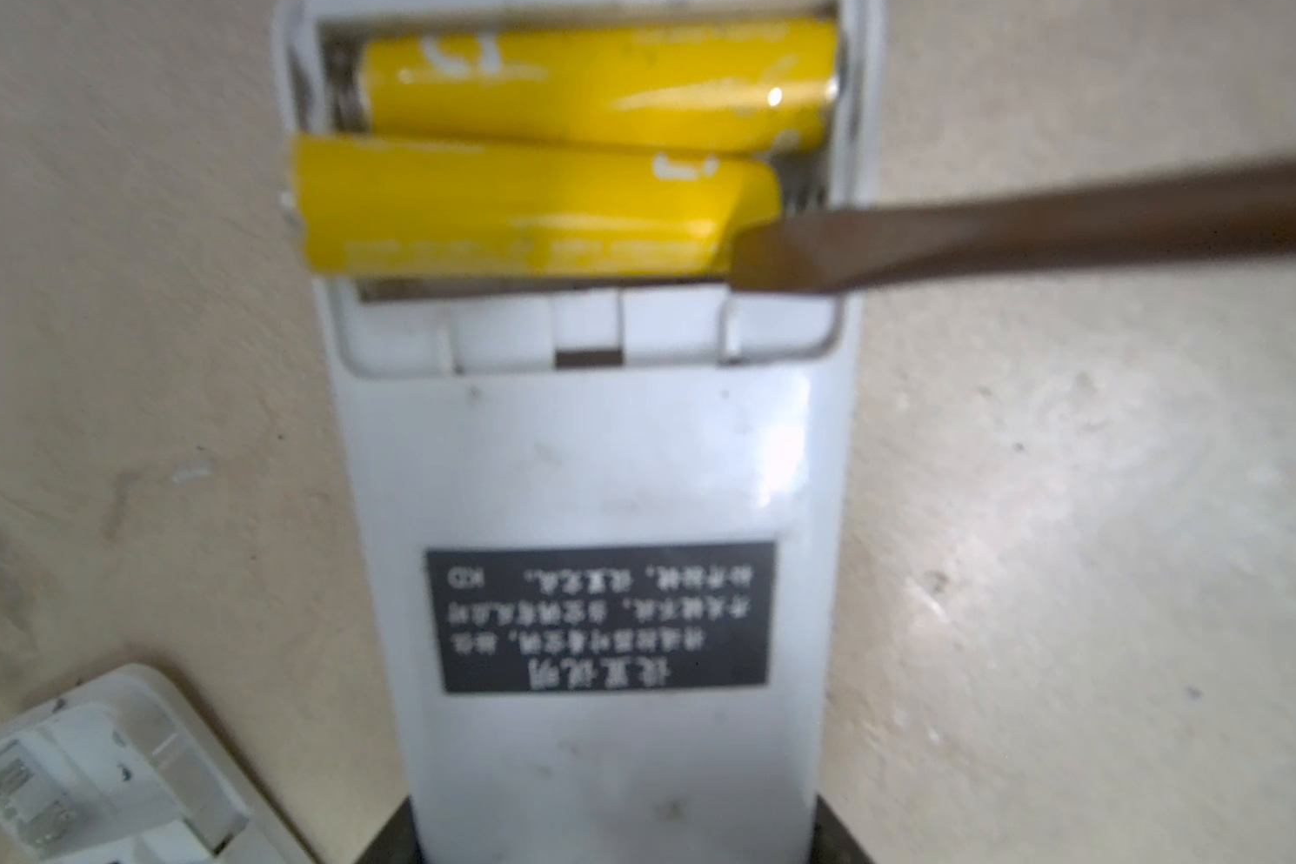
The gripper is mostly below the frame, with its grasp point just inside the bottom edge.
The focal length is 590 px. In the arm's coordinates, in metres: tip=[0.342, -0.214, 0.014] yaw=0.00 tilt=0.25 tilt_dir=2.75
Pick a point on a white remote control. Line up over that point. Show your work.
White remote control: at (604, 492)
Where the gripper would land: (608, 830)
Gap right in the image ≈ 0.004 m
Gap up in the image ≈ 0.061 m
Image right, in the arm's axes = (cos(yaw), sin(yaw)) = (cos(0.00), sin(0.00)) = (1.000, 0.000)
Image up, in the arm's axes = (-sin(yaw), cos(yaw)) = (0.000, 1.000)
Move = gap right * image right + gap up * image up = 0.004 * (1.000, 0.000) + 0.061 * (0.000, 1.000) = (0.004, 0.061) m
New position = tip + move = (0.342, -0.214) + (0.004, 0.061) = (0.346, -0.153) m
Distance to move = sqrt(0.004^2 + 0.061^2) = 0.061 m
Lined up before the move (within 0.02 m)? 0.061 >= 0.02, so no
